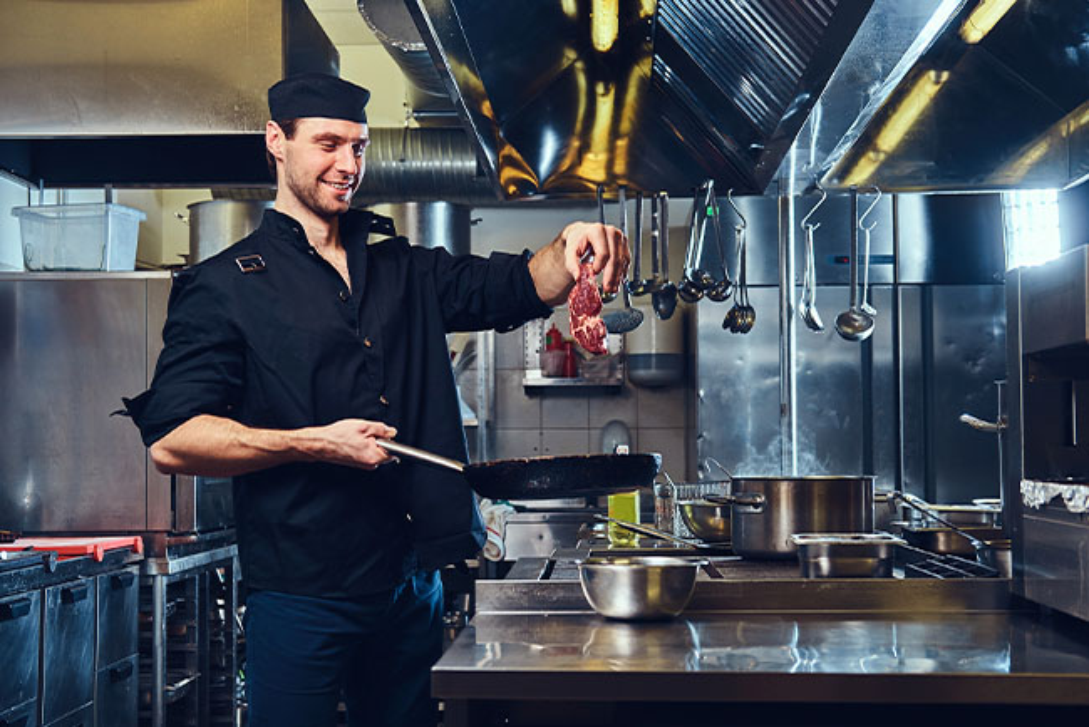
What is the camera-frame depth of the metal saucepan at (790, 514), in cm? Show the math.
Edge pixels: (729, 519), (874, 517)
True size parallel to the image plane ≈ 27.9 cm
Size in the image = sqrt((874 - 729)^2 + (519 - 517)^2) = 145 px
Focal length ≈ 1140 px
Distance from the camera = focal length * true size / size in the image = 1140 * 27.9 / 145 = 219.4 cm
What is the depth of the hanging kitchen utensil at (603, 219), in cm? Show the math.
Edge pixels: (604, 186), (610, 303)
True size parallel to the image plane ≈ 30.2 cm
Size in the image = sqrt((610 - 604)^2 + (303 - 186)^2) = 117 px
Distance from the camera = focal length * true size / size in the image = 1140 * 30.2 / 117 = 294.3 cm
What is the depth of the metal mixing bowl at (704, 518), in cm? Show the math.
Edge pixels: (679, 515), (730, 515)
True size parallel to the image plane ≈ 11.6 cm
Size in the image = 730 - 679 = 51 px
Distance from the camera = focal length * true size / size in the image = 1140 * 11.6 / 51 = 259.3 cm
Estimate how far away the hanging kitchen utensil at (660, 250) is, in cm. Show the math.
Edge pixels: (664, 193), (664, 320)
True size parallel to the image plane ≈ 35.1 cm
Size in the image = 320 - 193 = 127 px
Distance from the camera = focal length * true size / size in the image = 1140 * 35.1 / 127 = 315.1 cm
